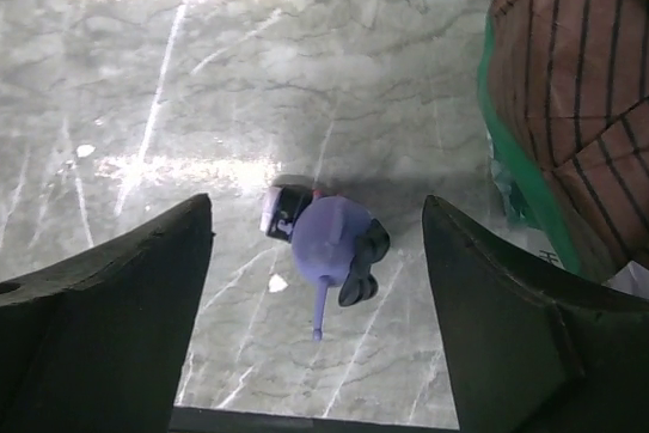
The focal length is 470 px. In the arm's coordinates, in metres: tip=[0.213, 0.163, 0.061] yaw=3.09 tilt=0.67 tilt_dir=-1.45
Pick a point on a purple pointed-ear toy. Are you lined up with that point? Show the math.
Purple pointed-ear toy: pixel (325, 229)
Where the gripper would land if it went straight down: (338, 166)
Offset right in the picture ≈ 0.001 m
Offset up in the picture ≈ -0.014 m
Picture right, in the arm's axes = (cos(yaw), sin(yaw)) = (cos(3.09), sin(3.09)) = (-0.999, 0.052)
Picture up, in the arm's axes = (-sin(yaw), cos(yaw)) = (-0.052, -0.999)
Move = offset right * picture right + offset up * picture up = 0.001 * (-0.999, 0.052) + (-0.014) * (-0.052, -0.999) = (0.000, 0.014) m
Goal = tip + move = (0.213, 0.163) + (0.000, 0.014) = (0.213, 0.177) m
Distance to move = sqrt(0.000^2 + 0.014^2) = 0.014 m
Lined up (within 0.02 m)? 0.014 < 0.02, so yes
